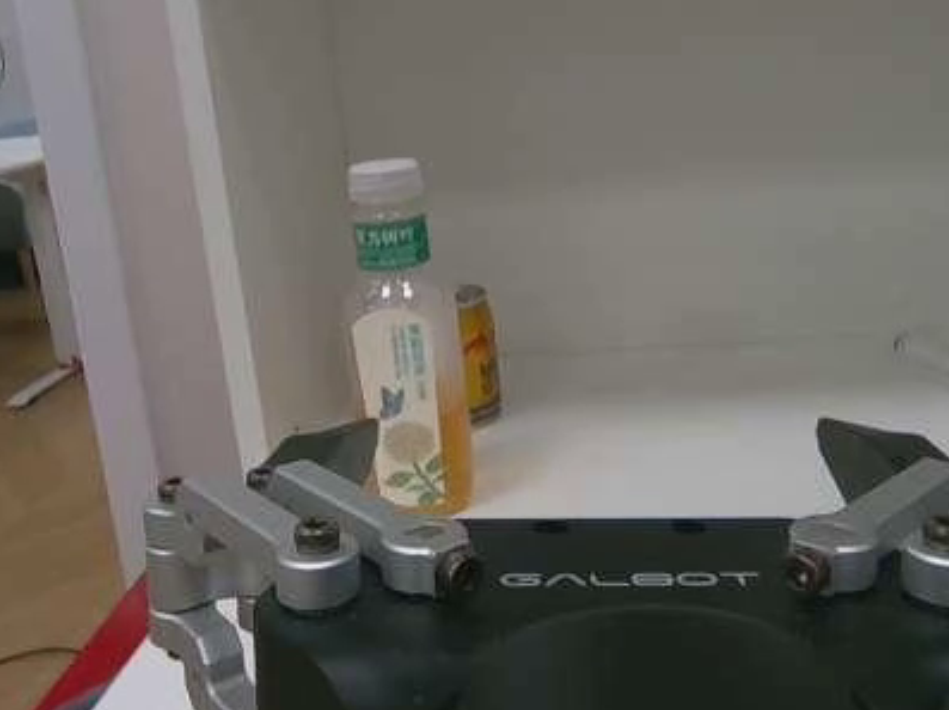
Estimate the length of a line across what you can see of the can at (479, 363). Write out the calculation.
Actual size: about 9.5 cm
Edges: (473, 284), (485, 420)
Size in pixels = sqrt((485 - 473)^2 + (420 - 284)^2) = 137 px
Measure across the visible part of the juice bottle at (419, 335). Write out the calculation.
Actual size: about 6.0 cm
Edges: (349, 344), (458, 331)
Size in pixels = sqrt((458 - 349)^2 + (344 - 331)^2) = 110 px
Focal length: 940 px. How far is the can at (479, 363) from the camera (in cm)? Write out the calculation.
Depth = focal length * actual size / size in pixels = 940 * 9.5 / 137 = 65.2 cm
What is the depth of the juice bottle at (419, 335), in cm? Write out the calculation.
Depth = focal length * actual size / size in pixels = 940 * 6.0 / 110 = 51.3 cm
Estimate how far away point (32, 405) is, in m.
2.77
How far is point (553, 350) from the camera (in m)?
0.79
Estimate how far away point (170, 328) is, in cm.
80.9
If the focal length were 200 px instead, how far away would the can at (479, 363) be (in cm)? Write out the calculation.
Depth = focal length * actual size / size in pixels = 200 * 9.5 / 137 = 13.9 cm
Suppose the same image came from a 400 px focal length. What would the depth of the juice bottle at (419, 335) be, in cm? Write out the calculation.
Depth = focal length * actual size / size in pixels = 400 * 6.0 / 110 = 21.8 cm
